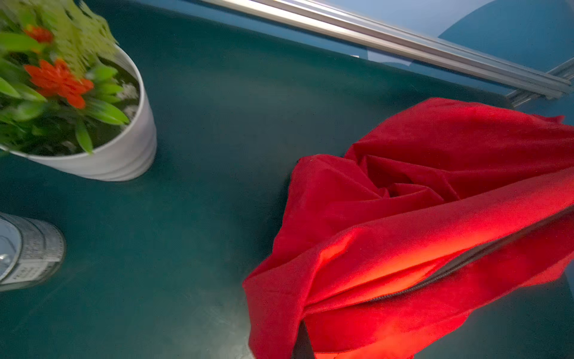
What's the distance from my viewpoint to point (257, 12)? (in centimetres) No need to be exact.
Maybe 31cm.
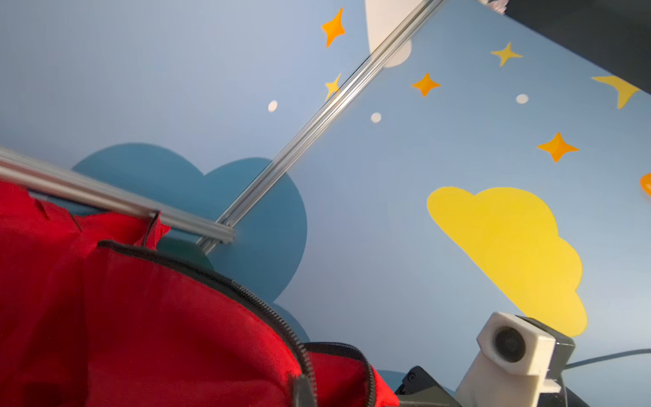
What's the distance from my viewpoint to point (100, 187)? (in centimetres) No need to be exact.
Maybe 43cm.
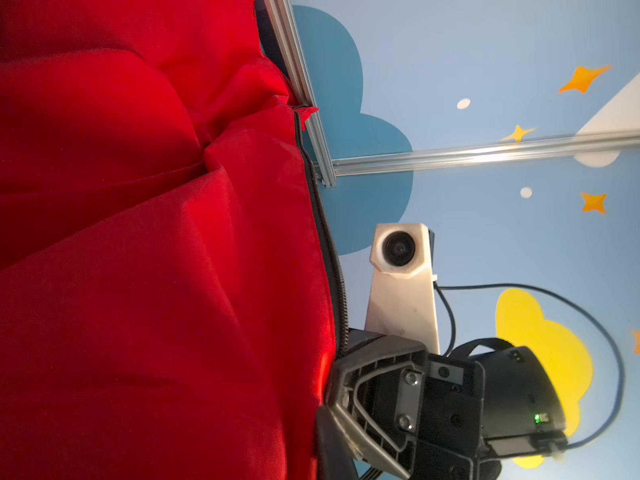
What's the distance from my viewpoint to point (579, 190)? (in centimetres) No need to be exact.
Maybe 70cm.
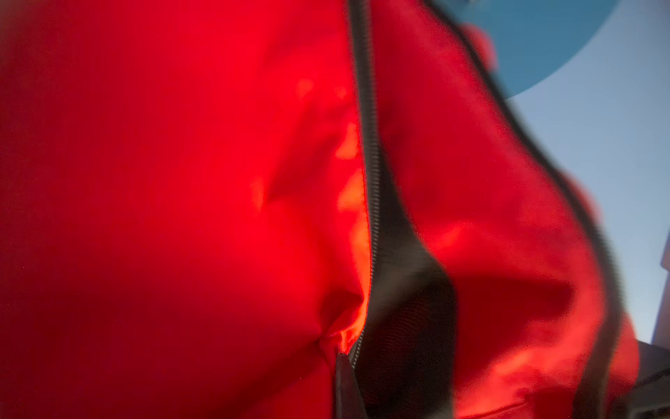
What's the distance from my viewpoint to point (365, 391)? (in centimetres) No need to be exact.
Maybe 12cm.
